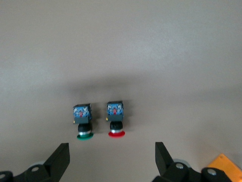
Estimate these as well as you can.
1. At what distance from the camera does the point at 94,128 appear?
Roughly 36.1 cm
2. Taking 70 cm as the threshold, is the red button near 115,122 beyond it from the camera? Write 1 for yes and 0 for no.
0
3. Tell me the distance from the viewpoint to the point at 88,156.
Roughly 37.4 cm
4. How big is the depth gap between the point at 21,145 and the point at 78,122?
Roughly 5.2 cm
